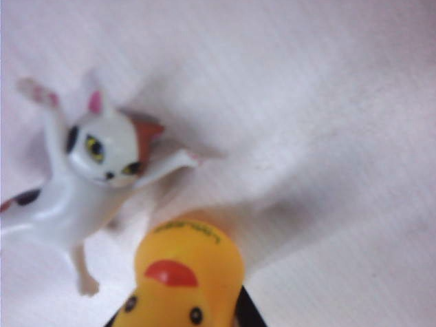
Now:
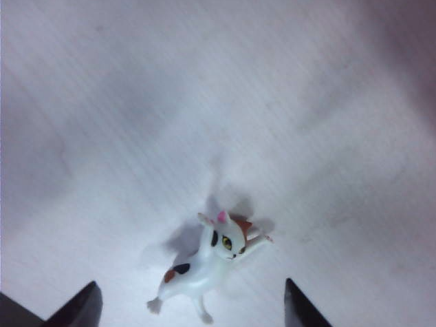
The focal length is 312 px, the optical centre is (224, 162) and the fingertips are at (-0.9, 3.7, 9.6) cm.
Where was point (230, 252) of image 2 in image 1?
[99, 168]
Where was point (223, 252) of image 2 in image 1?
[86, 166]
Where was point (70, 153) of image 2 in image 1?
out of view
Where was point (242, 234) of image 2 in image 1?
[135, 140]
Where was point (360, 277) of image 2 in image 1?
[351, 238]
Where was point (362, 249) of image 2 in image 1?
[360, 190]
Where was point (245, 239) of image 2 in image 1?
[140, 150]
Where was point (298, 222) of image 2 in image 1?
[252, 132]
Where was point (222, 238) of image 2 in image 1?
[85, 140]
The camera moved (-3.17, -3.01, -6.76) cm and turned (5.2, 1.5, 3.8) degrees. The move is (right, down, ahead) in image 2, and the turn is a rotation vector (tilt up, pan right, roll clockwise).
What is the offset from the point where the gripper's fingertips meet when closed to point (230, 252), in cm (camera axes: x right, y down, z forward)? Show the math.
Match in image 1: (99, 168)
Lens distortion: small
Corrected for the turn = (99, 168) rotated by (-5.2, -1.5, -3.8) degrees = (90, 205)
Parallax in x = 90 - 230 = -140 px
Pixels from centre = 90 - 224 = -134 px
Depth = (focal length * move right - pixels from centre * move ahead) / parallax = (312 * (-3.17) - (-134) * (-6.76)) / (-140) = (-989.04 - 905.84) / (-140) = -1894.88 / (-140) = 13.5 cm
Right of the camera = (x - centre x) * depth / focal length = (230 - 224) * 13.5 / 312 = 0.3 cm
Down from the camera = (y - centre y) * depth / focal length = (252 - 162) * 13.5 / 312 = 3.9 cm
From the fingertips = (right, down, depth) - fingertips = (0.3, 3.9, 13.5) - (-0.9, 3.7, 9.6) = (1.2, 0.2, 3.9) cm
If I closed now, would that point be between the fingertips? no
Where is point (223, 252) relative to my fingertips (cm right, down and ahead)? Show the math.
Match in image 1: (86, 166)
Lens distortion: small
Corrected for the turn = (86, 166) rotated by (-5.2, -1.5, -3.8) degrees = (77, 204)
Parallax in x = 77 - 223 = -146 px
Pixels from centre = 77 - 224 = -147 px
Depth = (focal length * move right - pixels from centre * move ahead) / parallax = (312 * (-3.17) - (-147) * (-6.76)) / (-146) = (-989.04 - 993.72) / (-146) = -1982.76 / (-146) = 13.6 cm
Right of the camera = (x - centre x) * depth / focal length = (223 - 224) * 13.6 / 312 = 0.0 cm
Down from the camera = (y - centre y) * depth / focal length = (252 - 162) * 13.6 / 312 = 3.9 cm
From the fingertips = (right, down, depth) - fingertips = (0.0, 3.9, 13.6) - (-0.9, 3.7, 9.6) = (0.9, 0.2, 4.0) cm
If I closed now, would that point be between the fingertips? no
